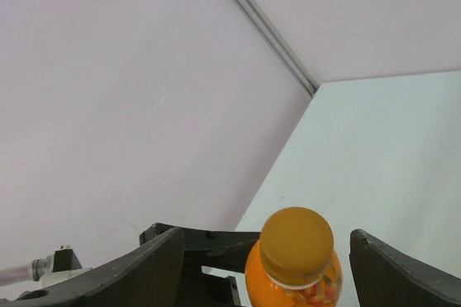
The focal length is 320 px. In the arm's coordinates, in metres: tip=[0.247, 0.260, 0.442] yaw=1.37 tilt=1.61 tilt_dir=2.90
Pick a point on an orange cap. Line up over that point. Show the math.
Orange cap: pixel (297, 244)
Where the gripper would land: (295, 257)
Error right in the picture: about 0.002 m
Error up in the picture: about 0.007 m
Picture right, in the arm's axes = (cos(yaw), sin(yaw)) = (cos(1.37), sin(1.37)) = (0.199, 0.980)
Picture up, in the arm's axes = (-sin(yaw), cos(yaw)) = (-0.980, 0.199)
Move = error right * picture right + error up * picture up = 0.002 * (0.199, 0.980) + 0.007 * (-0.980, 0.199) = (-0.006, 0.003) m
Target = tip + move = (0.247, 0.260) + (-0.006, 0.003) = (0.241, 0.263) m
Distance to move = sqrt((-0.006)^2 + 0.003^2) = 0.007 m
Lined up already (within 0.02 m)? 0.007 < 0.02, so yes
